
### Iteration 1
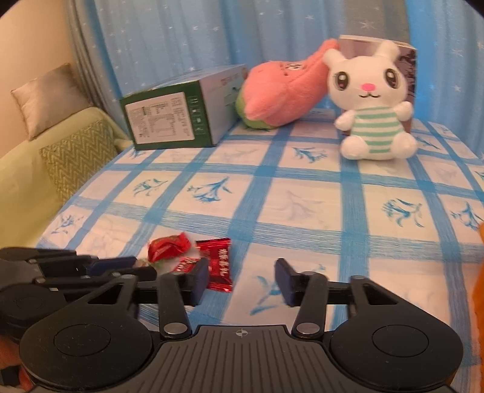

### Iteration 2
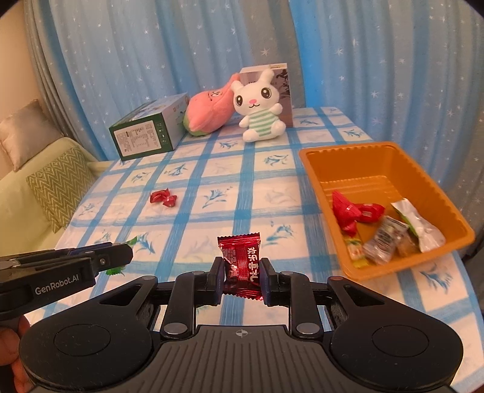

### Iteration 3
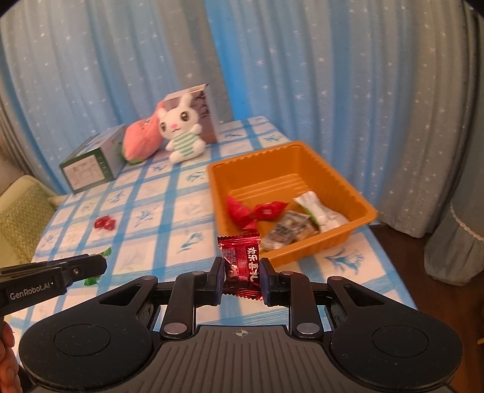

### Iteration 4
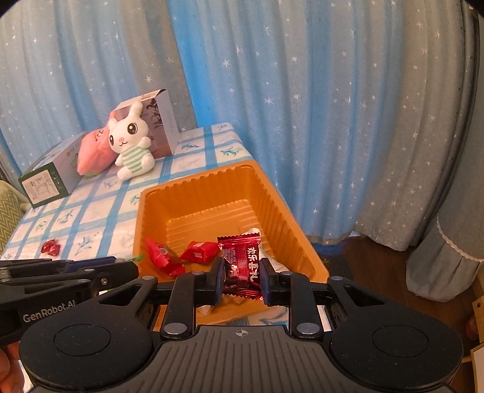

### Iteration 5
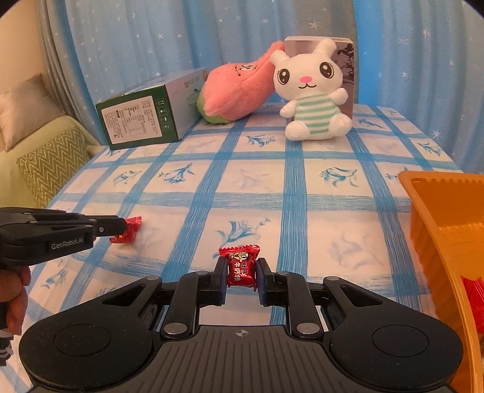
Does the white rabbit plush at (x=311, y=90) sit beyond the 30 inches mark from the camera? No.
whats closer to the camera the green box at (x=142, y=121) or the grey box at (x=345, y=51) The grey box.
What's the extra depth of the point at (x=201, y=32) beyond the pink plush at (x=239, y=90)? 7.2 inches.
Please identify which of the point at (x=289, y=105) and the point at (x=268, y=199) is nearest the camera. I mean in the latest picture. The point at (x=268, y=199).
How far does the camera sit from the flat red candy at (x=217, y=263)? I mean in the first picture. 8.0 inches.
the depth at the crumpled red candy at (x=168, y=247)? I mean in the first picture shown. 8.7 inches.
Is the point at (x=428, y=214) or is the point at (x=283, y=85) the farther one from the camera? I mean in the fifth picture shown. The point at (x=283, y=85).
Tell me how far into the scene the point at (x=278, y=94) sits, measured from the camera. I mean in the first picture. 13.9 inches.
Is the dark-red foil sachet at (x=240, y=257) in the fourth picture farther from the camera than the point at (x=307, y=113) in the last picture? No.
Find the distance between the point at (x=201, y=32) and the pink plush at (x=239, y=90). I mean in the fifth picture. 17.2 inches.
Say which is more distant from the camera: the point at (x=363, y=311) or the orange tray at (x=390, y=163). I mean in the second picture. The orange tray at (x=390, y=163).
